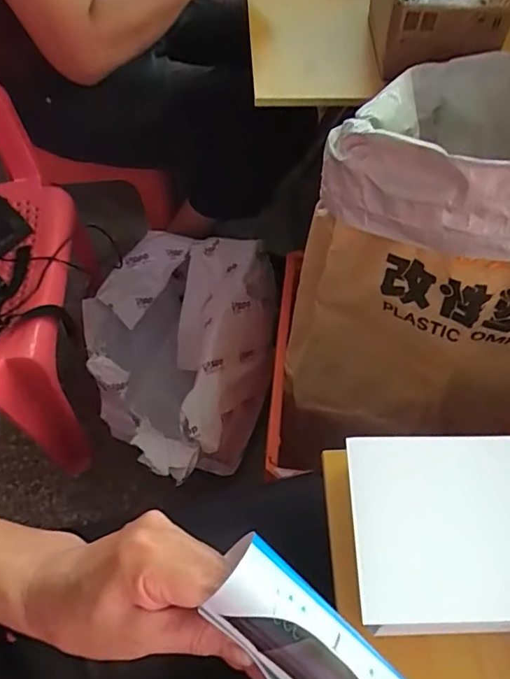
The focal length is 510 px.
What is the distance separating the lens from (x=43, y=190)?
2.967 feet

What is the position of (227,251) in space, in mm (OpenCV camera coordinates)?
(-53, -171, 997)

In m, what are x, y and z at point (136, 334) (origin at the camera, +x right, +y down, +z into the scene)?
(-0.278, -0.012, 1.219)

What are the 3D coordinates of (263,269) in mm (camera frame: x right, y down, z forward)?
(17, -138, 1012)

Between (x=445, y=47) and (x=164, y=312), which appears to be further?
(x=164, y=312)

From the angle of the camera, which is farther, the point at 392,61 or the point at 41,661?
the point at 392,61

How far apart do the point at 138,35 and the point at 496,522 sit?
790mm

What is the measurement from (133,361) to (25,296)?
1.484 ft

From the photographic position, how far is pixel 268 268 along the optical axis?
1.05 meters

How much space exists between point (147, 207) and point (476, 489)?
3.036 ft

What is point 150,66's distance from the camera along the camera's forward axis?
2.874 ft

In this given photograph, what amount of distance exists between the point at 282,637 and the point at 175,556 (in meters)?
0.06

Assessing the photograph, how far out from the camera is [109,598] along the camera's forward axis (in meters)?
0.25

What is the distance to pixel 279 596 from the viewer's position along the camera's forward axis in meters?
0.24

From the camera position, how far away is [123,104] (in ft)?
2.80

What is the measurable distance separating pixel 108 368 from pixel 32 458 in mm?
302

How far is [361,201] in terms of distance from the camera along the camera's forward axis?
1.709 feet

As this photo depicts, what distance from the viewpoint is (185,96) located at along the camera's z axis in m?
1.02

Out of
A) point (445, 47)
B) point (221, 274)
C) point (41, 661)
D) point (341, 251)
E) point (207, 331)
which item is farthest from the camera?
point (221, 274)

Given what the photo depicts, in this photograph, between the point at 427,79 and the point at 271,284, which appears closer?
the point at 427,79

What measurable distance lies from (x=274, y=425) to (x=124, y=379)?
0.27 meters

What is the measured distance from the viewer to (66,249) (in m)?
0.89

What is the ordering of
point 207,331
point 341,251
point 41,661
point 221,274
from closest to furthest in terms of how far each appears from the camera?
point 41,661, point 341,251, point 207,331, point 221,274
